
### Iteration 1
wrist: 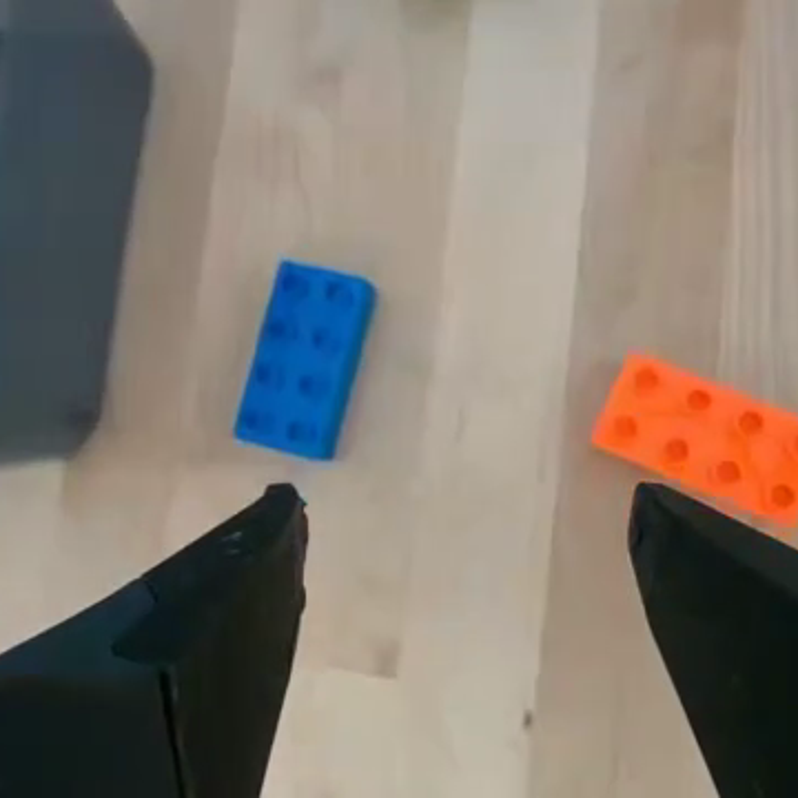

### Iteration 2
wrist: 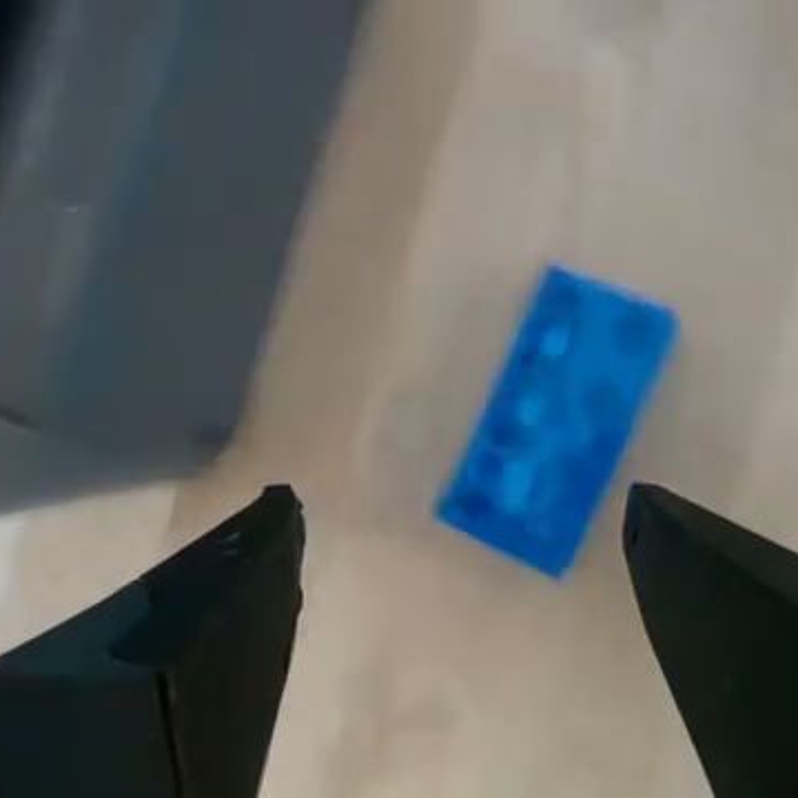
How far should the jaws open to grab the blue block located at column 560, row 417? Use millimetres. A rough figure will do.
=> ~31 mm
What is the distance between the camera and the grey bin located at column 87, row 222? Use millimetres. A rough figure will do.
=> ~219 mm

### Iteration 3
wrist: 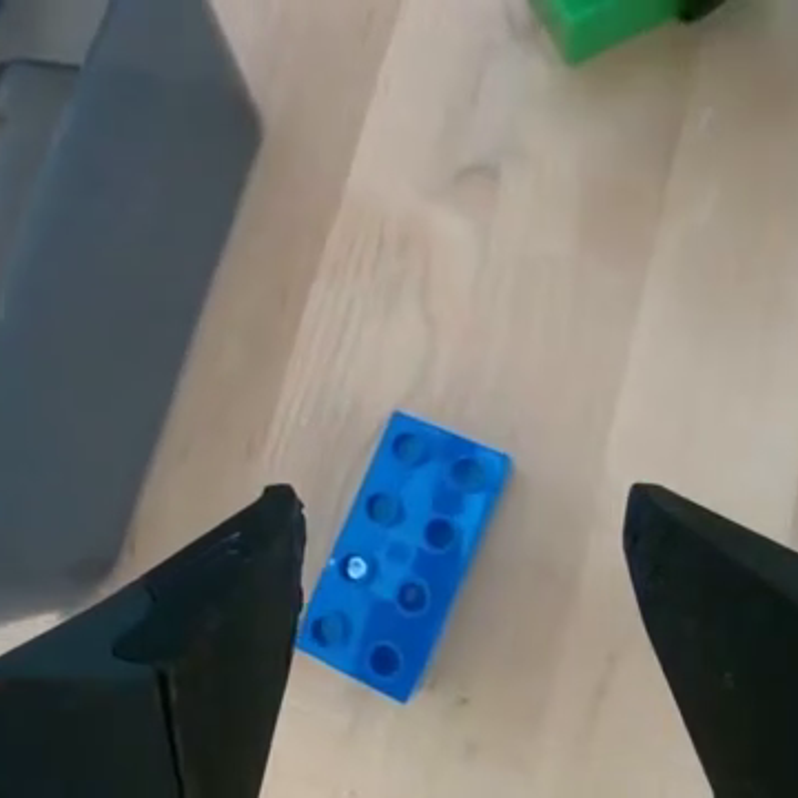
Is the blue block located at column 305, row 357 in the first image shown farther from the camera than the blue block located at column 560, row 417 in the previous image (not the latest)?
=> Yes
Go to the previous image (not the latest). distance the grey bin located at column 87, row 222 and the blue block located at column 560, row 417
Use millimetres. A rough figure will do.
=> ~157 mm
